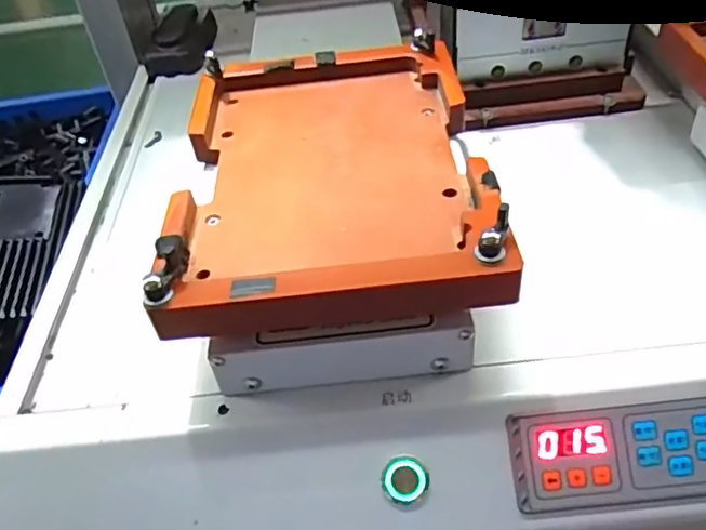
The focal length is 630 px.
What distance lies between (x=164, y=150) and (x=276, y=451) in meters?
0.267

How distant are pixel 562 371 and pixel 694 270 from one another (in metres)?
0.102

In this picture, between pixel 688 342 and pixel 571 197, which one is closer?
pixel 688 342

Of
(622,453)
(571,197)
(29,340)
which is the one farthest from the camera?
(571,197)

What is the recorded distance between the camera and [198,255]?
300 mm

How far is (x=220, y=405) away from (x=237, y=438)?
0.060 ft

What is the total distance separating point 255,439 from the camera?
30.1cm

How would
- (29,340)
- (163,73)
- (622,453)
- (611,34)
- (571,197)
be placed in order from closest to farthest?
(622,453)
(29,340)
(571,197)
(611,34)
(163,73)

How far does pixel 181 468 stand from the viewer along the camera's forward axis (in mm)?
290

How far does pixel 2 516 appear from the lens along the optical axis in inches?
11.52

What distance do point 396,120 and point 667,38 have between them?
19.1cm

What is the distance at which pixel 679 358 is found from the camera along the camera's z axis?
0.297m

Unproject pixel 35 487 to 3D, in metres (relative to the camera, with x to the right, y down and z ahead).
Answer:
(-0.149, 0.104, 0.295)

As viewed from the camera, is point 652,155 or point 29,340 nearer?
point 29,340

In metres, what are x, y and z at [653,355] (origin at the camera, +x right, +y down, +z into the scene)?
(0.143, 0.043, 0.301)

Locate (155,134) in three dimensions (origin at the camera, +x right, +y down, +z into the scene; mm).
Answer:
(-152, -100, 483)

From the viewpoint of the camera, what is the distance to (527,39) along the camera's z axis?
431mm

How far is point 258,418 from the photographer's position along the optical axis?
0.302m

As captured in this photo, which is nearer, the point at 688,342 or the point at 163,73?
the point at 688,342

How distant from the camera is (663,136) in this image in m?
0.416

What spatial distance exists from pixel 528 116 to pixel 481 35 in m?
0.066

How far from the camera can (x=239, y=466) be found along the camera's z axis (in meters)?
0.298

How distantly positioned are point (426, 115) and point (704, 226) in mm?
170
